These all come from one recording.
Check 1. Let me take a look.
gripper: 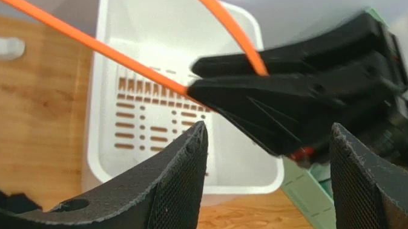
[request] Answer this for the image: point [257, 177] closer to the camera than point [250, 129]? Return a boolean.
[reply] False
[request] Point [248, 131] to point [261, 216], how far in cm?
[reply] From point [248, 131] to point [261, 216] it is 51.5 centimeters.
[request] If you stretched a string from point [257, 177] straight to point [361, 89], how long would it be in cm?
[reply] A string stretched from point [257, 177] to point [361, 89] would measure 41.8 centimeters.
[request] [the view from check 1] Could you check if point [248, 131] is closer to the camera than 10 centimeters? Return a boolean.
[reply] False
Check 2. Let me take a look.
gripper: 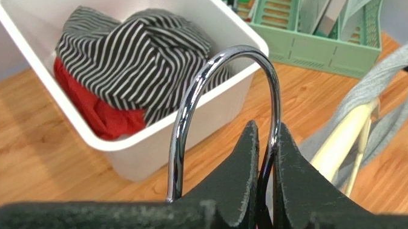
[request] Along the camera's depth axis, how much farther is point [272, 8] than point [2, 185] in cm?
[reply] The front-to-back separation from point [2, 185] back to point [272, 8] is 21.3 centimeters.
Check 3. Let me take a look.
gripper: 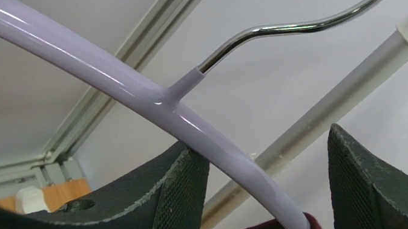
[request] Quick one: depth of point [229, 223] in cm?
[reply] The range from the camera to point [229, 223] is 50.7 centimeters.
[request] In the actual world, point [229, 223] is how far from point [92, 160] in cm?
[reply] In the real scene, point [229, 223] and point [92, 160] are separated by 27.7 centimeters, point to point.
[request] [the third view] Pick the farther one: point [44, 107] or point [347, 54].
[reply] Between point [347, 54] and point [44, 107], the one that lies farther from the camera is point [44, 107].
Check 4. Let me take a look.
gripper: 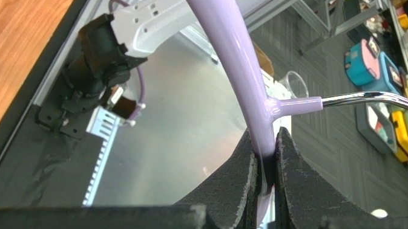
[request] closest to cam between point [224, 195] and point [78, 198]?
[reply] In this photo, of point [224, 195] and point [78, 198], the one closer to the camera is point [224, 195].
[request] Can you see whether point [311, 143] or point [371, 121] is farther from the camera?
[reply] In this photo, of point [311, 143] and point [371, 121], the more distant one is point [371, 121].
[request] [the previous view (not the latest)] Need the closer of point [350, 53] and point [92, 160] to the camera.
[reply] From the camera's viewpoint, the closer of point [350, 53] and point [92, 160] is point [350, 53].
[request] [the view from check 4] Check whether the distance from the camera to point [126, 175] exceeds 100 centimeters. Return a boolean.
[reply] False
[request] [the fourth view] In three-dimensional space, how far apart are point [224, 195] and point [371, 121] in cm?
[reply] The distance separating point [224, 195] and point [371, 121] is roughly 373.9 centimeters.
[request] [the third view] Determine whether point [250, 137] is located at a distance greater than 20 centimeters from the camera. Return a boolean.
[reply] True
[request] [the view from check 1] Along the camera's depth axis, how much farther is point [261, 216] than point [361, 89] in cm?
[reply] Subtracting the depth of point [361, 89] from that of point [261, 216] gives 53.0 centimeters.
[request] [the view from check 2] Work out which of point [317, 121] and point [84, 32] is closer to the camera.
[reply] Of point [317, 121] and point [84, 32], nearest the camera position is point [84, 32].
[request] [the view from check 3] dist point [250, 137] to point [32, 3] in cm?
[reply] Measured in 3D, the distance from point [250, 137] to point [32, 3] is 27.6 centimeters.
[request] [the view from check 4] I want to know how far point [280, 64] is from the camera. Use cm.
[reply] The distance from the camera to point [280, 64] is 289.6 centimeters.
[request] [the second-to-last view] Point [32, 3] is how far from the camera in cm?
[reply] Looking through the camera, point [32, 3] is about 42.9 centimeters away.
